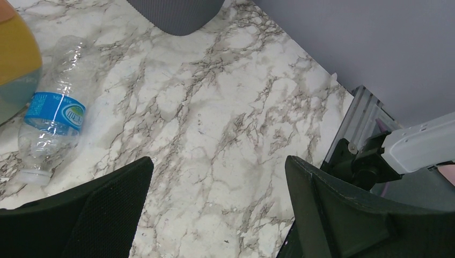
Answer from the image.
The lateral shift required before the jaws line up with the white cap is 0.26 m to the left.
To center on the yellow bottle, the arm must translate left.
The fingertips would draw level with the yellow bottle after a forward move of 0.15 m.
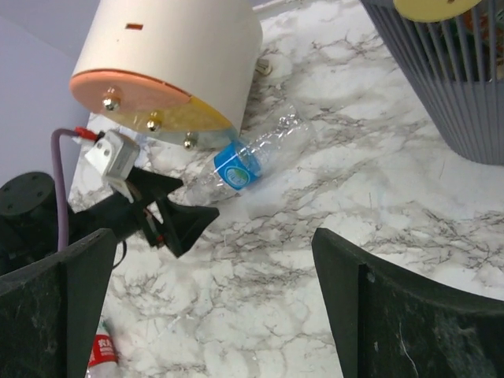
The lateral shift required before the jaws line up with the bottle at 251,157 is 0.04 m to the right.
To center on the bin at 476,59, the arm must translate right.
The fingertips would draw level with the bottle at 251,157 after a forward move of 0.27 m.
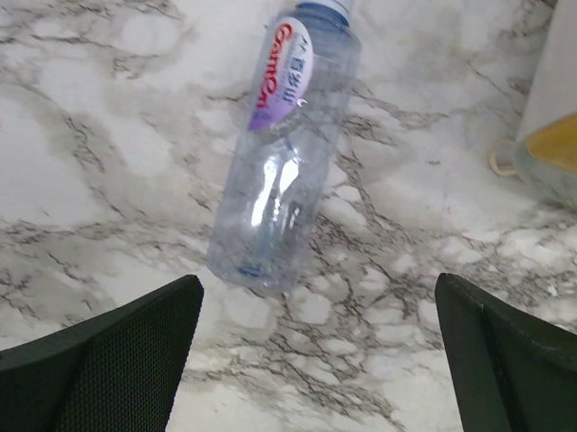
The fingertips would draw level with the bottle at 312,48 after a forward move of 0.13 m.
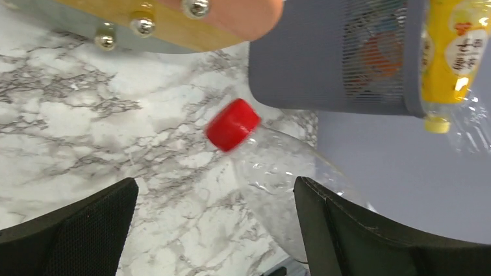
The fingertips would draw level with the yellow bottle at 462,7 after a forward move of 0.25 m.
